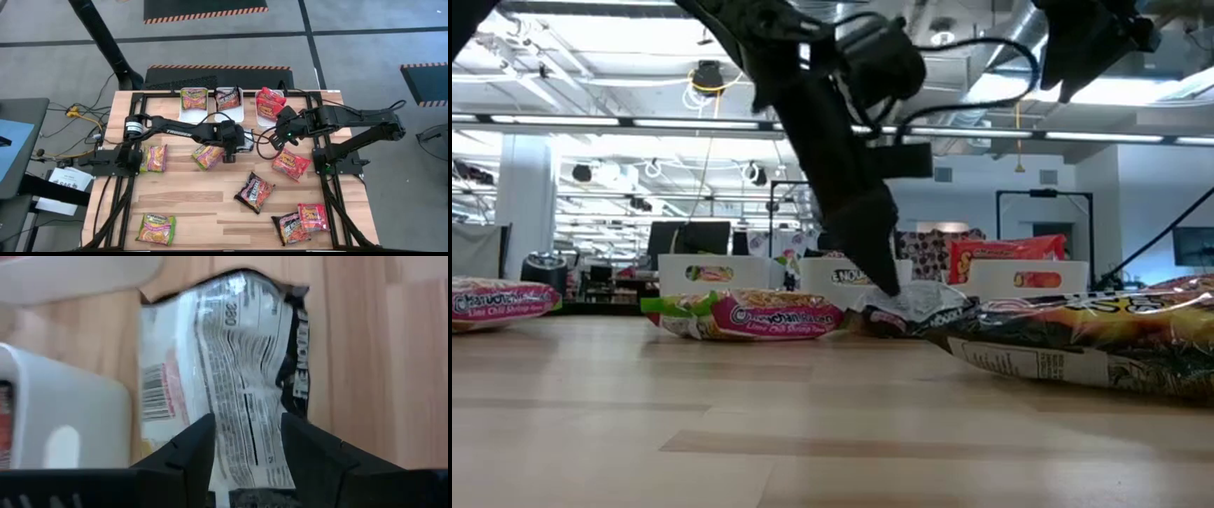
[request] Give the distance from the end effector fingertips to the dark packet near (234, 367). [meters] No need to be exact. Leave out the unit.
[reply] 0.03
